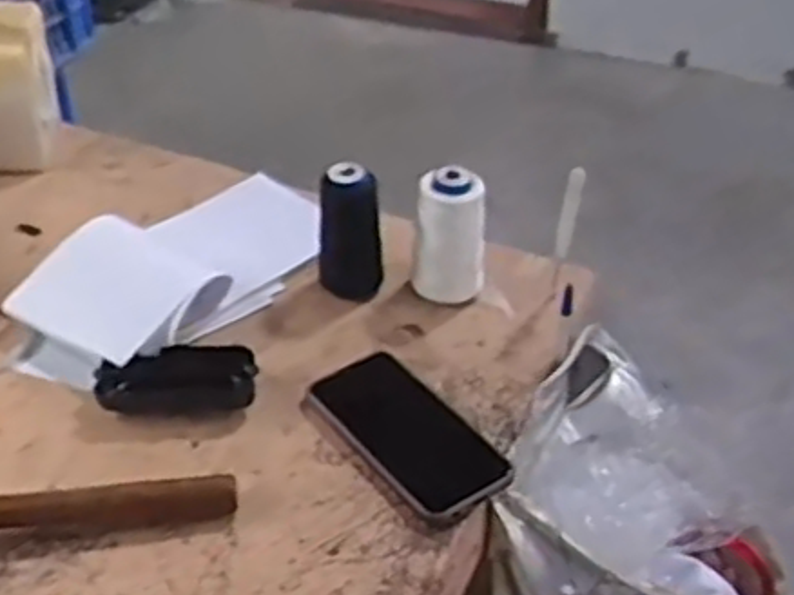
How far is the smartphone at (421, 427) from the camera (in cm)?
72.7
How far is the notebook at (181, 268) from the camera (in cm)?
82.8
